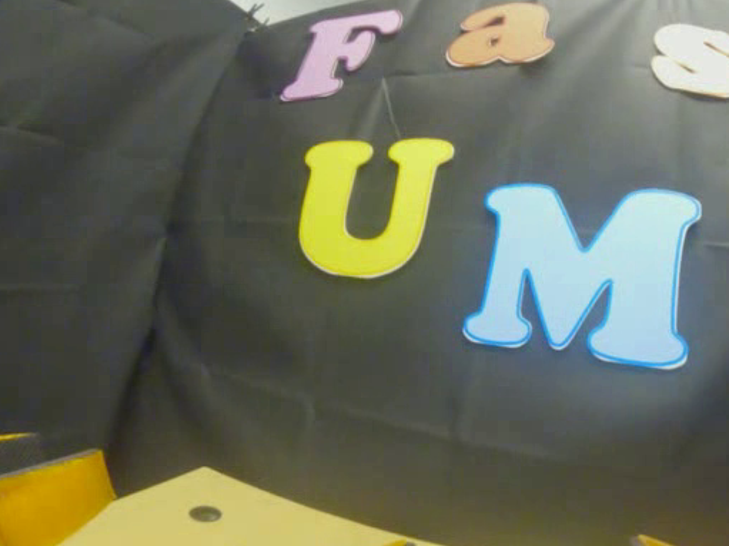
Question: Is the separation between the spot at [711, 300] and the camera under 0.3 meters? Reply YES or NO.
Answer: NO

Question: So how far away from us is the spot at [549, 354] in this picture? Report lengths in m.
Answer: 0.65

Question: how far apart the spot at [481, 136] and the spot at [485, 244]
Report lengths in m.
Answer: 0.27

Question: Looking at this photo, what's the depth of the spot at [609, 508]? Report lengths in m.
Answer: 0.54

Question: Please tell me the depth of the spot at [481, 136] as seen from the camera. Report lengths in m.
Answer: 0.85

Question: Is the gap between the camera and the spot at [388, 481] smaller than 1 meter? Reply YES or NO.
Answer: YES

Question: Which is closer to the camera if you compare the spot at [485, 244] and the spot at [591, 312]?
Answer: spot at [591, 312]

